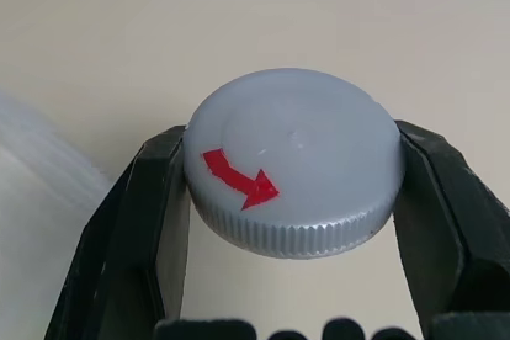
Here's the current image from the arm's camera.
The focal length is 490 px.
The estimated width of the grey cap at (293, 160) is 0.050 meters.
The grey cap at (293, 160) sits 0.108 meters from the camera.
